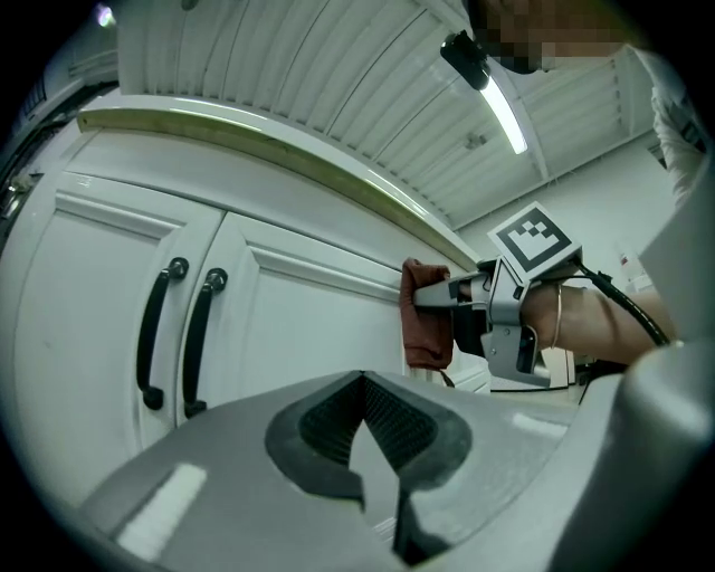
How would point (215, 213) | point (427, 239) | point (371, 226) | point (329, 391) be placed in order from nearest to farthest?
1. point (329, 391)
2. point (215, 213)
3. point (371, 226)
4. point (427, 239)

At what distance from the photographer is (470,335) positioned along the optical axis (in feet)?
0.579

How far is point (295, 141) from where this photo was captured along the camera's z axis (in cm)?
16.7

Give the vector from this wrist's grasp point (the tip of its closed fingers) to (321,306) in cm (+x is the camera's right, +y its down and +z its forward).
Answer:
(-4.8, -3.3, 6.5)

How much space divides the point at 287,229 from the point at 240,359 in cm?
13.7

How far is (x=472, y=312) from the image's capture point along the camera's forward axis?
170 millimetres

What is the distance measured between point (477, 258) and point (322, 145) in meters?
0.482

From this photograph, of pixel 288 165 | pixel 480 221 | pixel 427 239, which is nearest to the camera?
pixel 288 165

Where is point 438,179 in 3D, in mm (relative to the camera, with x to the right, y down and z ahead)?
(1174, -1592, 2097)

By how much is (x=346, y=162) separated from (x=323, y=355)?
25.3 centimetres

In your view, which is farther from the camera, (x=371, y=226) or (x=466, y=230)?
(x=466, y=230)

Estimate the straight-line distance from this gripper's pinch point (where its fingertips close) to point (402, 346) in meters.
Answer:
0.129

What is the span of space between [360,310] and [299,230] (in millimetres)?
117

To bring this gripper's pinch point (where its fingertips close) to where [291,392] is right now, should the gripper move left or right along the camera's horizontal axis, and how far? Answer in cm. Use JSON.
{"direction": "left", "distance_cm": 4.3}

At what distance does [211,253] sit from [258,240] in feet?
0.150

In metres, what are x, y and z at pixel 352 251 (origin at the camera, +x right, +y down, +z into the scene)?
(-0.008, -0.046, 0.216)

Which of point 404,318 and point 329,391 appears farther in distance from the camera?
point 404,318

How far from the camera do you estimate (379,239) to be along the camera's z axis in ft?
0.826

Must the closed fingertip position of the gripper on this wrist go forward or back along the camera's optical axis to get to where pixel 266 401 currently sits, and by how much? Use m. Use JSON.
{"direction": "back", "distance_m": 0.047}

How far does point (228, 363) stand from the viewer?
0.358 ft

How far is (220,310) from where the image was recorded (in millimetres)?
116

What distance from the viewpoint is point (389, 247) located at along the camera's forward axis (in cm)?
26.0

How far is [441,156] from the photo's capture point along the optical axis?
5.807ft

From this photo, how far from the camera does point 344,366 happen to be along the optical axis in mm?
169

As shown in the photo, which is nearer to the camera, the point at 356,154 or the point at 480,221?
the point at 356,154

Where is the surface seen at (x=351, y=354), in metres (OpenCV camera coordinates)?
(-0.008, 0.075, 0.178)

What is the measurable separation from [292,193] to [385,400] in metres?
0.228
